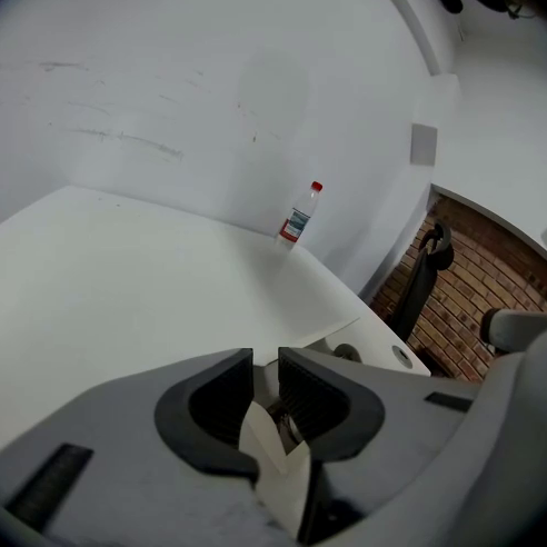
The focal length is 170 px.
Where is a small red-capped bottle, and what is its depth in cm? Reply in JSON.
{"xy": [305, 206], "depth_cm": 48.2}
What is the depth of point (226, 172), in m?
0.428
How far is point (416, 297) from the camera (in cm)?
46.5
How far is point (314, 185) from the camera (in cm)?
46.7
